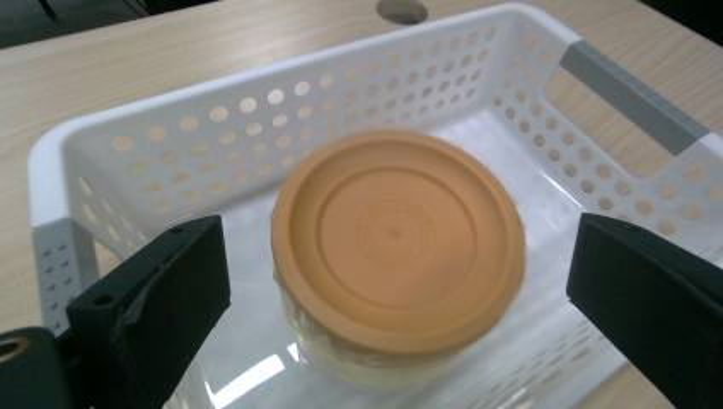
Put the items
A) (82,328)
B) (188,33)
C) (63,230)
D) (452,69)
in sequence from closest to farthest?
(82,328)
(63,230)
(452,69)
(188,33)

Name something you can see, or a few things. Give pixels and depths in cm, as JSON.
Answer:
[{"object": "orange-lidded jar", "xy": [398, 247], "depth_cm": 11.8}]

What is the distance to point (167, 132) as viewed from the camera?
6.41 inches

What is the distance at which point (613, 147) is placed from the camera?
10.52 inches

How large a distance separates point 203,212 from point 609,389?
227 mm

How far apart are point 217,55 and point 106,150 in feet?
0.538

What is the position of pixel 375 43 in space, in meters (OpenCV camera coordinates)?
(0.007, -0.082, 0.188)

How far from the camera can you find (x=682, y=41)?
355mm

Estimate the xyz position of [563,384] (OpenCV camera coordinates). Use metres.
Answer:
(0.060, 0.053, 0.109)

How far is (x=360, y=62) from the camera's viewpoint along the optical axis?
7.53 inches

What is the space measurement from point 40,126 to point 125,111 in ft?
0.467

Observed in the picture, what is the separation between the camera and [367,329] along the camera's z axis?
0.096m

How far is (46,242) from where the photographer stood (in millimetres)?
116

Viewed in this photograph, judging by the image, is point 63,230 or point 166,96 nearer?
point 63,230

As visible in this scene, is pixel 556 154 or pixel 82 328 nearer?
pixel 82 328

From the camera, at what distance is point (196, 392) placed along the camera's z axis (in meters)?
0.160

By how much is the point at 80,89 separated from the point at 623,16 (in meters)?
0.490

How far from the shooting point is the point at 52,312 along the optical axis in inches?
4.09
